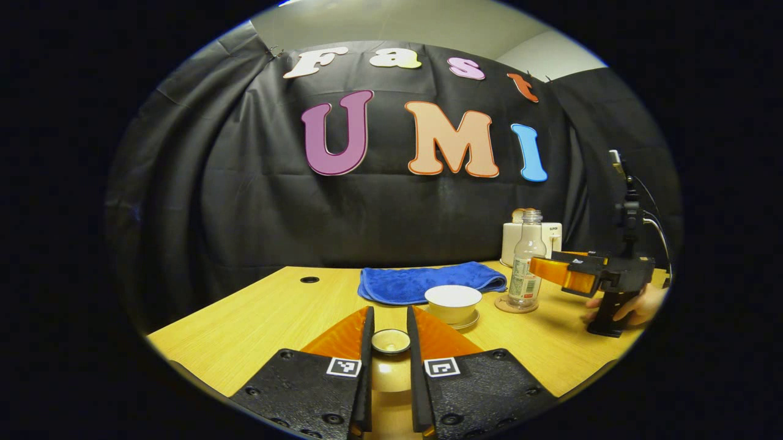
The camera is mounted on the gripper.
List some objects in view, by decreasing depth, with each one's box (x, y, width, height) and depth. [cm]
blue letter I: [511, 123, 36, 59], 61.3 cm
purple letter U: [301, 90, 73, 85], 57.2 cm
orange letter M: [405, 101, 94, 77], 56.8 cm
white toaster: [500, 222, 62, 44], 39.9 cm
blue towel: [358, 262, 149, 43], 38.7 cm
white bowl: [425, 285, 57, 39], 23.9 cm

